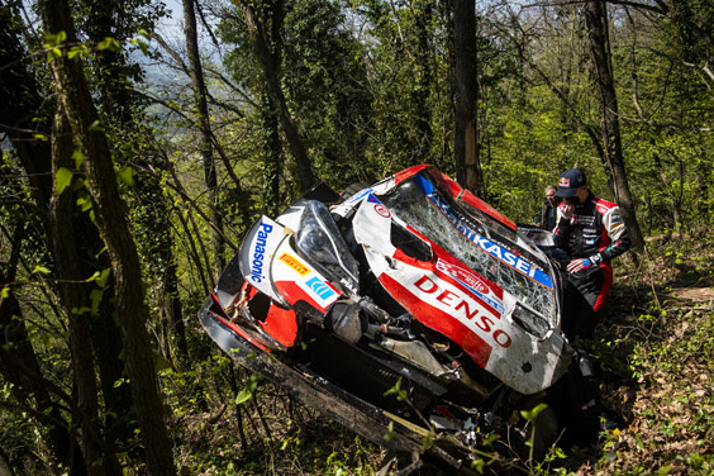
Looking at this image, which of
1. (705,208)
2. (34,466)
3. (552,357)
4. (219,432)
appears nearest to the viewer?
(552,357)

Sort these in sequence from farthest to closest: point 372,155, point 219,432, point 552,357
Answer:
point 372,155 → point 219,432 → point 552,357

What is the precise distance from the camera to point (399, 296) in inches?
160

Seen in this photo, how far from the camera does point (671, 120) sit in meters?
12.1

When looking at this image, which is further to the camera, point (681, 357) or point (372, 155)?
point (372, 155)

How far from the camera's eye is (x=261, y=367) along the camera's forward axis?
403 centimetres

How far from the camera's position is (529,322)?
4.10 m

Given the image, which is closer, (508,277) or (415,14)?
(508,277)

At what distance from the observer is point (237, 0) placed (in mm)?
9058

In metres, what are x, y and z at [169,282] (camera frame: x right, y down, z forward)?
(-3.07, 0.73, 8.27)

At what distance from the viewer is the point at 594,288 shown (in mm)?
5070

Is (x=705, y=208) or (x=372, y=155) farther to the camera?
(x=372, y=155)

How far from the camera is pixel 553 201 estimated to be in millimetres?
5796

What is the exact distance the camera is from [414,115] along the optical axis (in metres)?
12.7

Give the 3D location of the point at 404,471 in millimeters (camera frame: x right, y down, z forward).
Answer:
(339, 1665, 3557)

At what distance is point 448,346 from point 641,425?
6.12 feet

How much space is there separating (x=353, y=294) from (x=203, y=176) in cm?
961

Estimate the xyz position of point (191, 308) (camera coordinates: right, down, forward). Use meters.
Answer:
(-3.06, 1.30, 9.37)

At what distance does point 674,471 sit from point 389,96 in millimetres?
11307

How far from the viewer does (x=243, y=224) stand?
933cm

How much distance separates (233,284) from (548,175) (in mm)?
12703

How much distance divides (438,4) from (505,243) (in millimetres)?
9584

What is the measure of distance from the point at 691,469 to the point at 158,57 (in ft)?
38.2
